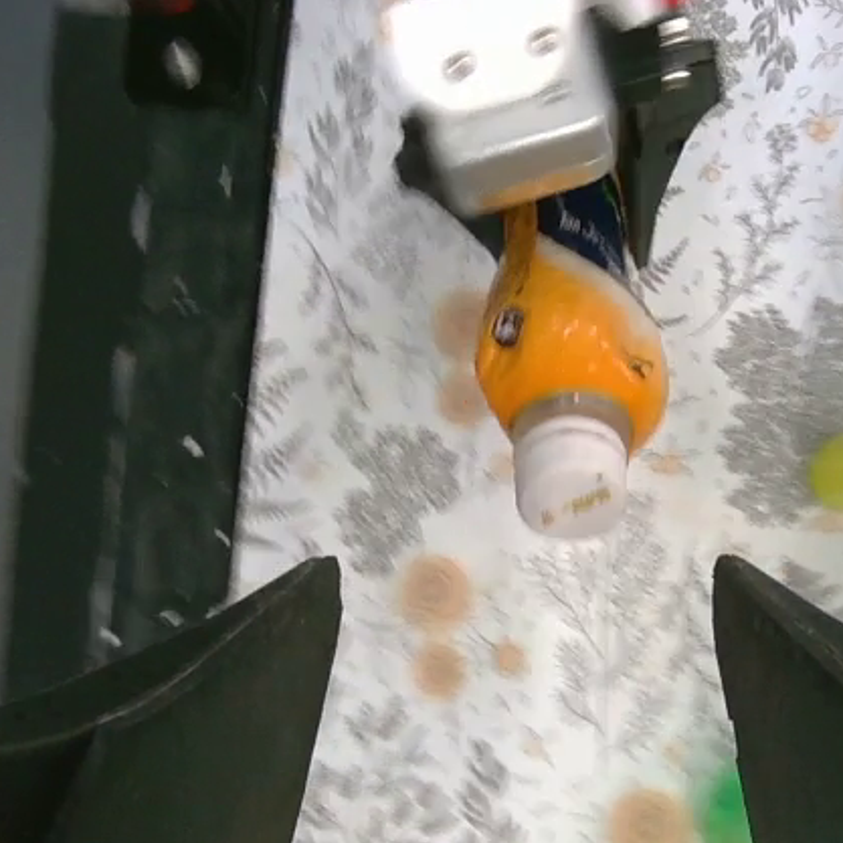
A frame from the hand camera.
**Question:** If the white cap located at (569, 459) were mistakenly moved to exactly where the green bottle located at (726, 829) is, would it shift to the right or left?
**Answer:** Right

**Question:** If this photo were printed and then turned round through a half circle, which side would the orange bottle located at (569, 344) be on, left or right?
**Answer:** Left

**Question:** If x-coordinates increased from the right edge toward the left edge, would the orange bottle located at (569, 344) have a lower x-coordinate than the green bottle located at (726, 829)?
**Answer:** No

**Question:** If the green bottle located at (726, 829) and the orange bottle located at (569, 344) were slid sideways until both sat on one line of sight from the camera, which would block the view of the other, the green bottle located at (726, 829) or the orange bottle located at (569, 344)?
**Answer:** The orange bottle

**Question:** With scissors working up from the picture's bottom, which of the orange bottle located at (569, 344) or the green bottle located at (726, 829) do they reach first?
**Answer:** The green bottle

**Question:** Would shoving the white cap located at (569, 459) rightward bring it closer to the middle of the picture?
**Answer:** No

